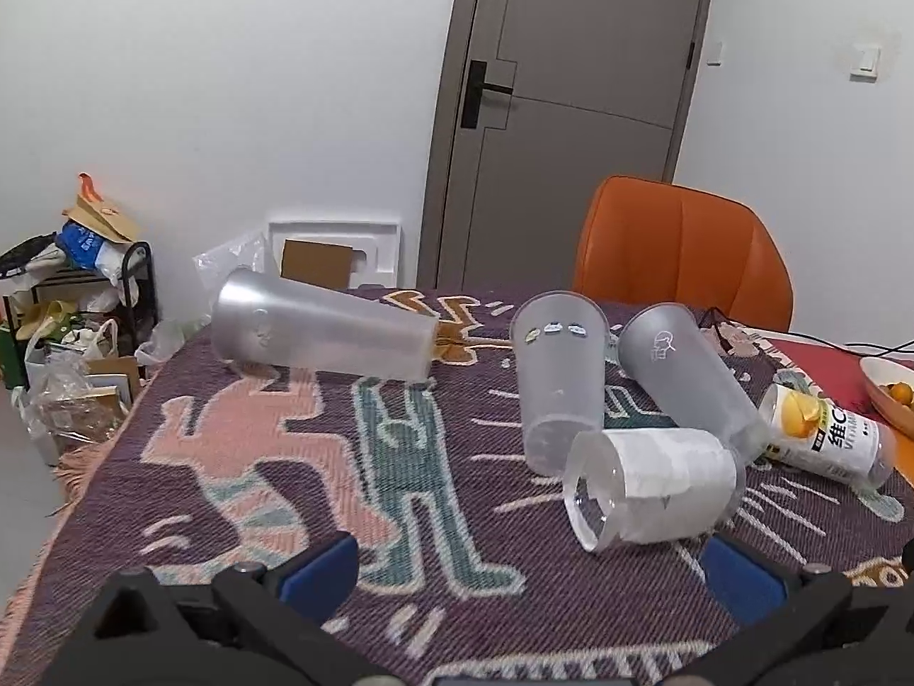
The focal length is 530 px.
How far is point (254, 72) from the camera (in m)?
1.239
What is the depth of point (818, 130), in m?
1.080
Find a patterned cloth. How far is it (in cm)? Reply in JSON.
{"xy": [222, 469], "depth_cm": 29.5}
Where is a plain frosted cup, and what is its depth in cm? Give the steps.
Pixel: (557, 332)
Edges: (517, 388), (604, 378)
Size in pixels = √((604 - 517)² + (388 - 378)²) = 88 px
Real size ≈ 6.3 cm
Depth = focal length · real size / size in pixels = 530 · 6.3 / 88 = 37.9 cm
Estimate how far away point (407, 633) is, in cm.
23.4
